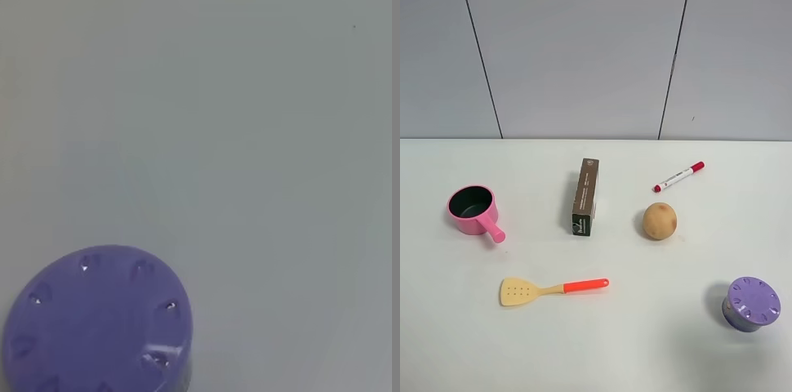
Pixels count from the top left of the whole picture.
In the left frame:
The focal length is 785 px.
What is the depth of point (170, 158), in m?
0.434
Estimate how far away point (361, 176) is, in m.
0.425
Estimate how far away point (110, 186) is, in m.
0.425
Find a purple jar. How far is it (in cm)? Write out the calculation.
Location: (101, 336)
Edges: (3, 339), (191, 339)
Span in pixels = 191 − 3 = 188 px
True span ≈ 7.5 cm
Depth = focal length × true span ÷ span in pixels = 785 × 7.5 ÷ 188 = 31.3 cm
